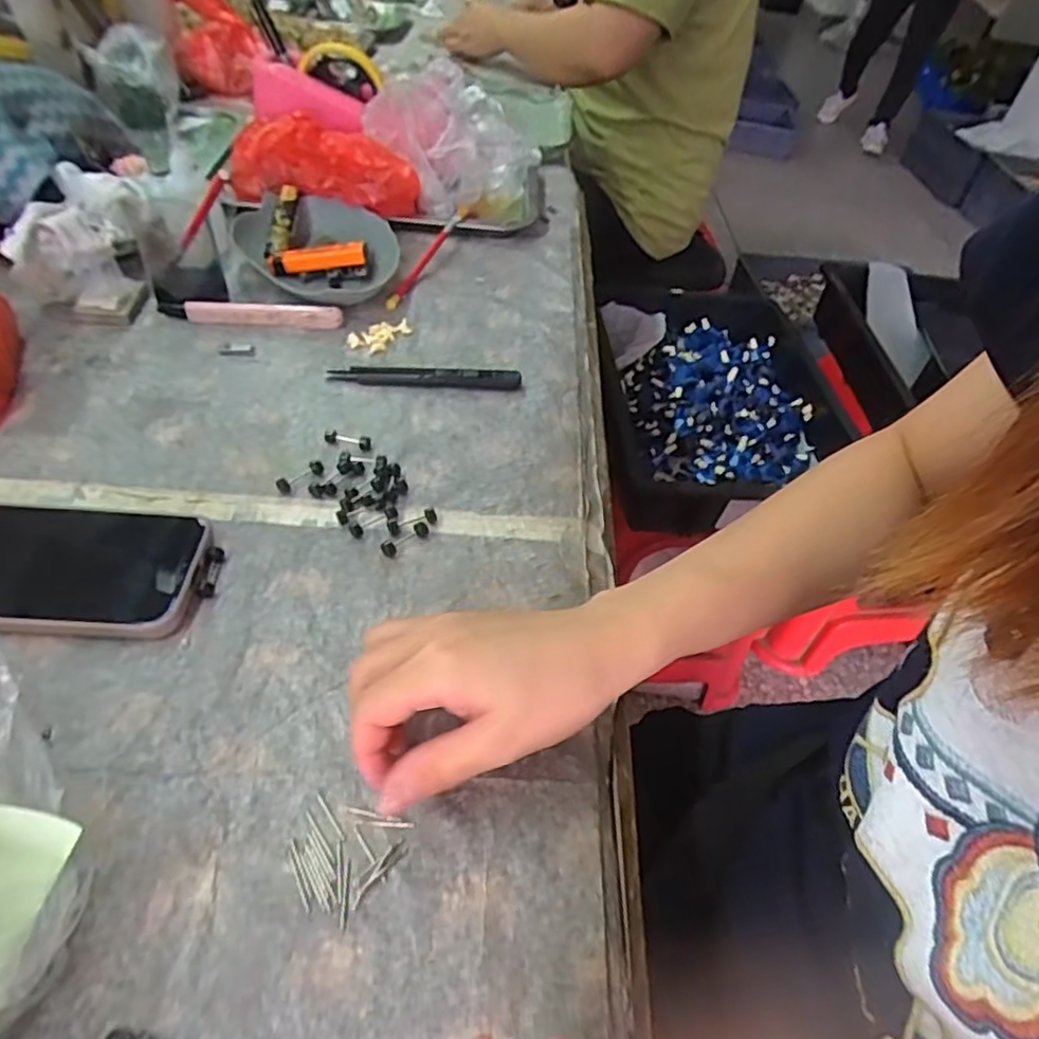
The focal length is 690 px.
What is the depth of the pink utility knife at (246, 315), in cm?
53.4
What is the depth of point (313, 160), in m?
0.605
